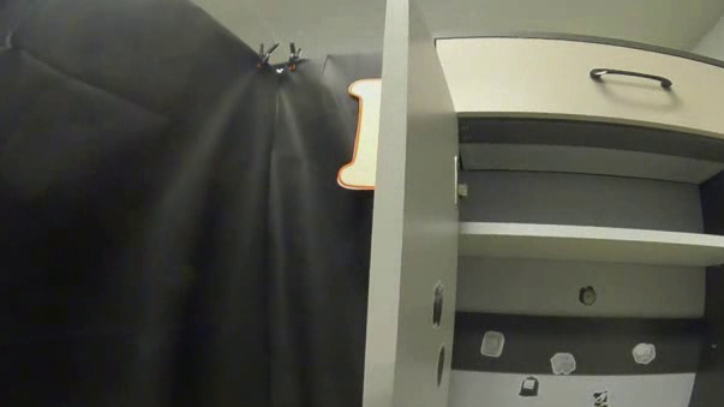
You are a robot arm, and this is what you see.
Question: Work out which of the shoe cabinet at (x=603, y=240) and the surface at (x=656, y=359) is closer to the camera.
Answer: The shoe cabinet at (x=603, y=240)

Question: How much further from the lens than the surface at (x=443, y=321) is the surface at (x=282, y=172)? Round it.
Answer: ~0.57 metres

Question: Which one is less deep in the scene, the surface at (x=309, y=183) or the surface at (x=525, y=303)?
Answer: The surface at (x=525, y=303)

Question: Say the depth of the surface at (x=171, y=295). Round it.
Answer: ~0.54 metres

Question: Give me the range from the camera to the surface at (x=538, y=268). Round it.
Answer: ~0.61 metres

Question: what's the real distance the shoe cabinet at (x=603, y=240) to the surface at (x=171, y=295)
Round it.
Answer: ~0.60 metres

